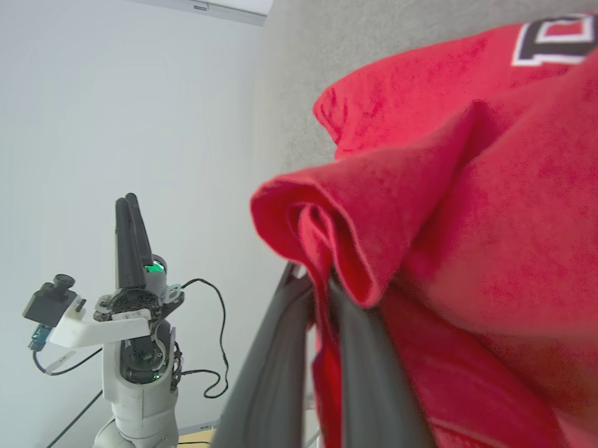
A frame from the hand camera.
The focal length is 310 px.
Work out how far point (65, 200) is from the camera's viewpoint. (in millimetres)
Approx. 733 millimetres.
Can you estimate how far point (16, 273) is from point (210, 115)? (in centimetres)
Approx. 57.7 centimetres.
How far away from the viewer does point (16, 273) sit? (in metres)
Approx. 0.711 metres.
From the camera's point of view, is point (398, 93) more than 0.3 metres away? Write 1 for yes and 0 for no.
0
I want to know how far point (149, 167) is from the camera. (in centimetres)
Approx. 78.5 centimetres.
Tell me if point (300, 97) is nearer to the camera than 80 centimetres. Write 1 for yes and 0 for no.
1
